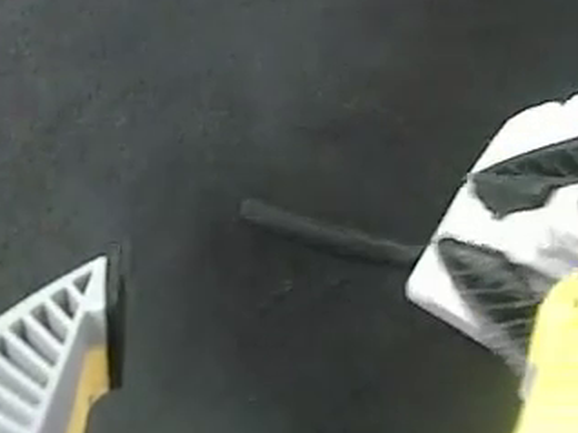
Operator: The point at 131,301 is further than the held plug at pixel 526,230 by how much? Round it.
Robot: 1 inch
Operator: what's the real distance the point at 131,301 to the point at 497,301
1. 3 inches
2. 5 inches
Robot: 1.
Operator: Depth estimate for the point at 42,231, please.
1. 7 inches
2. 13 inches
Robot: 1.
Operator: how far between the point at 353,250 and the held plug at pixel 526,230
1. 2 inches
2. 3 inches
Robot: 1.
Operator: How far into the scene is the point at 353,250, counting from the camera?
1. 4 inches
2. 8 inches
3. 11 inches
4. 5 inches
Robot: 2.
